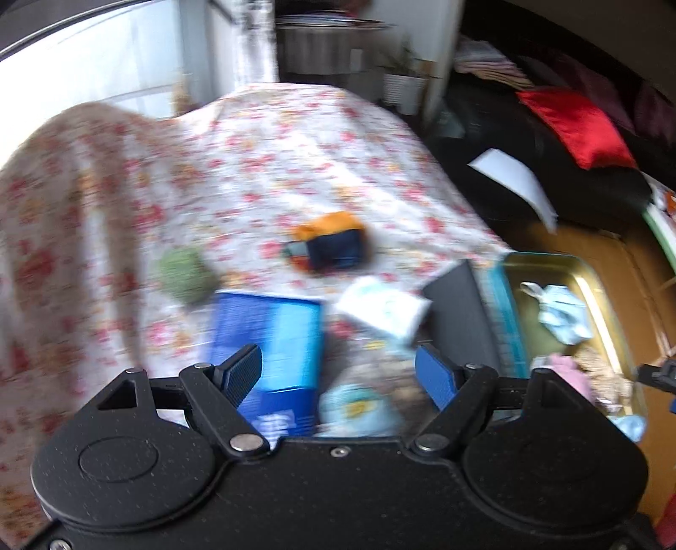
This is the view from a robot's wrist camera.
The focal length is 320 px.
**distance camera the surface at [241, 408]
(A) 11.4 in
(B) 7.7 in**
(B) 7.7 in

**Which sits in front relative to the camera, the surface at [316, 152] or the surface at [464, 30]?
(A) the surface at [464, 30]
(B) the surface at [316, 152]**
(B) the surface at [316, 152]

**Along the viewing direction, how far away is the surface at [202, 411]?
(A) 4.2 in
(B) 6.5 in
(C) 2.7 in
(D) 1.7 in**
(C) 2.7 in

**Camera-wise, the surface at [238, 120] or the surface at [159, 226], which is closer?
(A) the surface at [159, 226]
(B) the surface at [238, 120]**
(A) the surface at [159, 226]

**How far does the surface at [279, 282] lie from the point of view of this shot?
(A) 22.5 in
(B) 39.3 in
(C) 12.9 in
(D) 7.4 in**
(C) 12.9 in

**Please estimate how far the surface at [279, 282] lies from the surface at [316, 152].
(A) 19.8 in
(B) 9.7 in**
(B) 9.7 in

